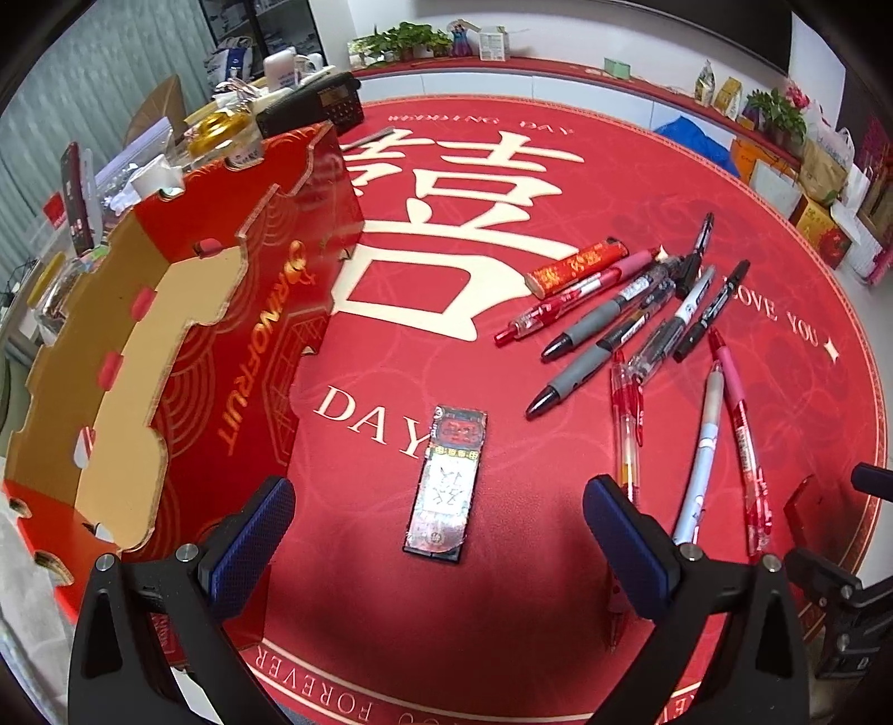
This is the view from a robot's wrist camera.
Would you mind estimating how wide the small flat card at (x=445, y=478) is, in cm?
2.3 cm
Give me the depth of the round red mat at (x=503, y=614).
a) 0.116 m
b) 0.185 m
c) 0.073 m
a)
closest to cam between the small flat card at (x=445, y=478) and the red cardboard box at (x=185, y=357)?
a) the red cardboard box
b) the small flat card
a)
